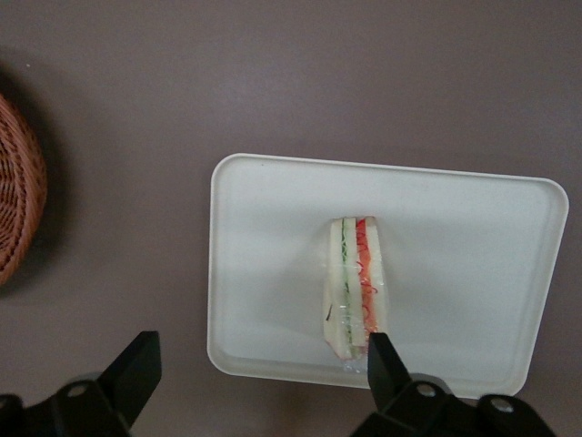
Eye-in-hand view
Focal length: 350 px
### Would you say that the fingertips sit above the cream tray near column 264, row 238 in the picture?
no

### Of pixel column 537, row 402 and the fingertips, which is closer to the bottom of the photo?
pixel column 537, row 402

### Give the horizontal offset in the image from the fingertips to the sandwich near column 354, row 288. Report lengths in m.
right: 0.072 m

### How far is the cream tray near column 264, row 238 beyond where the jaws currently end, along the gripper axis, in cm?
around 24.0 cm

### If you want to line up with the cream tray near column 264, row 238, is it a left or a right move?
left

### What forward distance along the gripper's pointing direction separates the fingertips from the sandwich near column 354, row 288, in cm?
around 17.2 cm

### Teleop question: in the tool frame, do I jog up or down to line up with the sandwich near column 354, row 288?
down

